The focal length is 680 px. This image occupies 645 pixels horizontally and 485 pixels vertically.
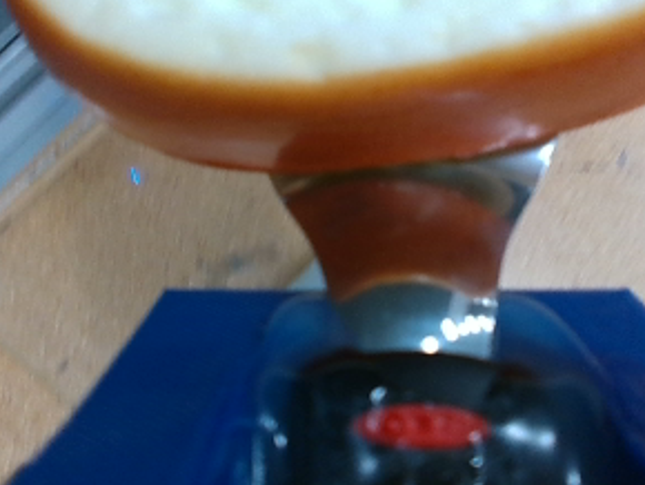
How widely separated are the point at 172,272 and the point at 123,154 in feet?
0.24

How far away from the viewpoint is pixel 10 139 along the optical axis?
0.32 meters

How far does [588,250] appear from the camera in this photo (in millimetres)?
372

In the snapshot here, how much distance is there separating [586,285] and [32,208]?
0.31 metres

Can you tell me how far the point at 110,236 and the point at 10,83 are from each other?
0.10 meters

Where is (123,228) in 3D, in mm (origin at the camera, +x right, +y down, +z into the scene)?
(-110, -8, 379)

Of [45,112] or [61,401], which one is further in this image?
[61,401]

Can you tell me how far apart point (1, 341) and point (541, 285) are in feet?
0.95

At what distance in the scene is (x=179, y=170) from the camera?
0.39 m

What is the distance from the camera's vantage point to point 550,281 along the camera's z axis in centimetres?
36.9

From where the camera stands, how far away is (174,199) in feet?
1.25

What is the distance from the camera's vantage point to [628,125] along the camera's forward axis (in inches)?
15.22

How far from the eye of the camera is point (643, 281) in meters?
0.37

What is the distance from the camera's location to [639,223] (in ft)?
1.23

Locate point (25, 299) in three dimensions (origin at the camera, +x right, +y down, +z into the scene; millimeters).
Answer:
(-159, 30, 371)

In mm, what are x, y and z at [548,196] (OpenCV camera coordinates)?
(126, -26, 379)

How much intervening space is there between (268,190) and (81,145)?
106 mm

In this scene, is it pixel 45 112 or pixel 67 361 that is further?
pixel 67 361

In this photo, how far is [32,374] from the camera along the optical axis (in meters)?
0.36

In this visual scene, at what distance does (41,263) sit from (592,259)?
11.83 inches
